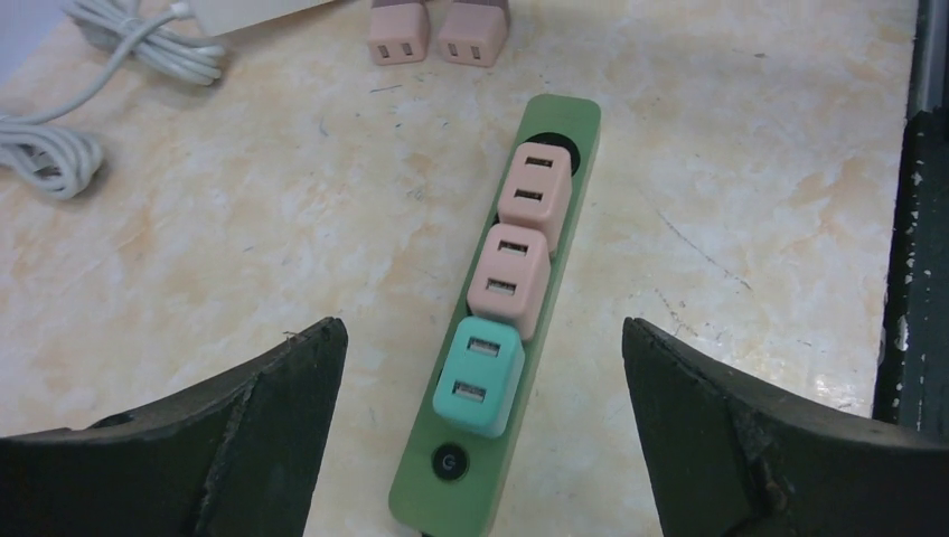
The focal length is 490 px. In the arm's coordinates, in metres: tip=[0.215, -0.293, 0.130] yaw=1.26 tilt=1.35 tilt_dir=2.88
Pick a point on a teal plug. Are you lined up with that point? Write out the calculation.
Teal plug: at (476, 391)
Going straight down, the gripper lands at: (503, 366)
Gap right in the image ≈ -0.011 m
Gap up in the image ≈ -0.009 m
Image right, in the arm's axes = (cos(yaw), sin(yaw)) = (cos(1.26), sin(1.26)) = (0.306, 0.952)
Image up, in the arm's axes = (-sin(yaw), cos(yaw)) = (-0.952, 0.306)
Move = gap right × image right + gap up × image up = -0.011 × (0.306, 0.952) + (-0.009) × (-0.952, 0.306) = (0.005, -0.013) m
Goal = tip + move = (0.215, -0.293) + (0.005, -0.013) = (0.220, -0.306) m
Distance to move = √(0.005² + (-0.013)²) = 0.014 m
Lined up (within 0.02 m)? 0.014 < 0.02, so yes
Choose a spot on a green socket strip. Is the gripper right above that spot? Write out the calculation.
Green socket strip: at (445, 508)
Going straight down, the gripper lands at: (503, 366)
Gap right in the image ≈ -0.034 m
Gap up in the image ≈ -0.049 m
Image right, in the arm's axes = (cos(yaw), sin(yaw)) = (cos(1.26), sin(1.26)) = (0.306, 0.952)
Image up, in the arm's axes = (-sin(yaw), cos(yaw)) = (-0.952, 0.306)
Move = gap right × image right + gap up × image up = -0.034 × (0.306, 0.952) + (-0.049) × (-0.952, 0.306) = (0.036, -0.047) m
Goal = tip + move = (0.215, -0.293) + (0.036, -0.047) = (0.251, -0.340) m
Distance to move = √(0.036² + (-0.047)²) = 0.059 m
Lined up (within 0.02 m)? 0.059 ≥ 0.02, so no
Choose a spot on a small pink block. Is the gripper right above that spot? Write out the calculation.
Small pink block: at (511, 271)
Going straight down, the gripper lands at: (503, 366)
Gap right in the image ≈ 0.005 m
Gap up in the image ≈ 0.038 m
Image right, in the arm's axes = (cos(yaw), sin(yaw)) = (cos(1.26), sin(1.26)) = (0.306, 0.952)
Image up, in the arm's axes = (-sin(yaw), cos(yaw)) = (-0.952, 0.306)
Move = gap right × image right + gap up × image up = 0.005 × (0.306, 0.952) + 0.038 × (-0.952, 0.306) = (-0.035, 0.016) m
Goal = tip + move = (0.215, -0.293) + (-0.035, 0.016) = (0.180, -0.277) m
Distance to move = √((-0.035)² + 0.016²) = 0.038 m
Lined up (within 0.02 m)? 0.038 ≥ 0.02, so no
